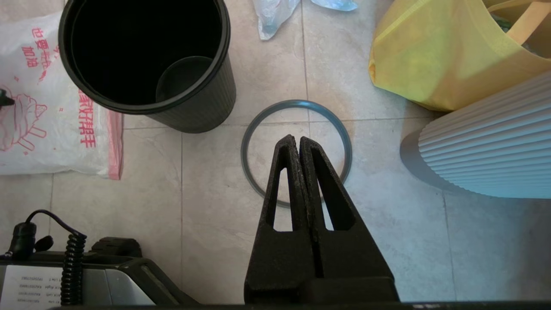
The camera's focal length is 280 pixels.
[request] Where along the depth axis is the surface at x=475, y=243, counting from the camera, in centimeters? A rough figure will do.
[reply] 63 cm
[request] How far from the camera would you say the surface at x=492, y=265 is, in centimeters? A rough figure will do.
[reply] 62 cm
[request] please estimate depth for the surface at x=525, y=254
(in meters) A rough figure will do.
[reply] 0.63 m
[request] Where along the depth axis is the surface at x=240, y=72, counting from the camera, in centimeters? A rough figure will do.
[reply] 69 cm
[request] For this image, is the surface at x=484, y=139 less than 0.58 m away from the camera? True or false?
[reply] true
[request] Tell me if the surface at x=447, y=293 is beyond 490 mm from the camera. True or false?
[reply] true
